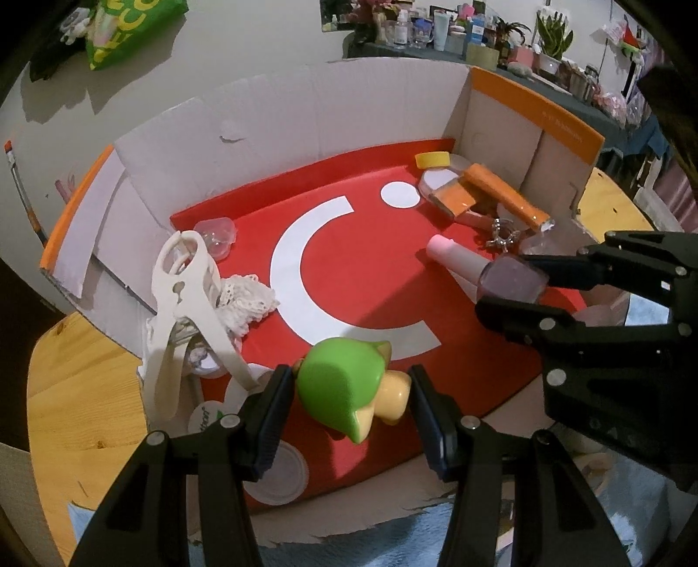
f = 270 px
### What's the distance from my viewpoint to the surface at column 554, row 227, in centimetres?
15.0 cm

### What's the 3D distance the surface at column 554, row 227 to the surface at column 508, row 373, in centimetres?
11.7 cm

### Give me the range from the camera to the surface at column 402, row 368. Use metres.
0.134 m

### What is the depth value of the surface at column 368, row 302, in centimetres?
15.6 cm

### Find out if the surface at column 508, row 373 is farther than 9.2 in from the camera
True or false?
False

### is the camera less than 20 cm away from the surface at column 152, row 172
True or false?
True

